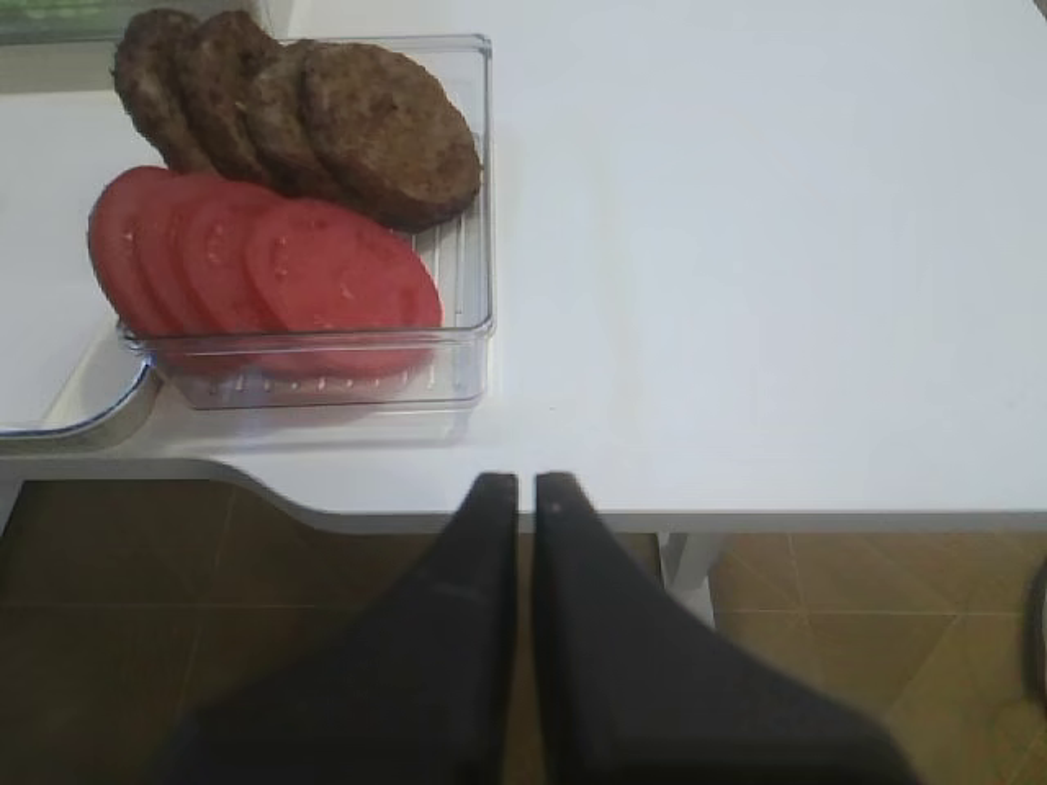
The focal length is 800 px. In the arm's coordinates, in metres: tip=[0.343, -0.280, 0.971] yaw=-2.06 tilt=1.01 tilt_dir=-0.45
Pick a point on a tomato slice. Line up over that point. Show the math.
Tomato slice: at (115, 216)
Where the gripper would land: (556, 747)
Offset right in the image ≈ -0.151 m
Offset up in the image ≈ 0.163 m
Image right, in the arm's axes = (cos(yaw), sin(yaw)) = (cos(-2.06), sin(-2.06)) = (-0.470, -0.883)
Image up, in the arm's axes = (-sin(yaw), cos(yaw)) = (0.883, -0.470)
Move = offset right × image right + offset up × image up = -0.151 × (-0.470, -0.883) + 0.163 × (0.883, -0.470) = (0.215, 0.057) m
Target = tip + move = (0.343, -0.280) + (0.215, 0.057) = (0.558, -0.223) m
Length of the move = √(0.215² + 0.057²) = 0.222 m
Lined up before the move (within 0.02 m)? 0.222 ≥ 0.02, so no
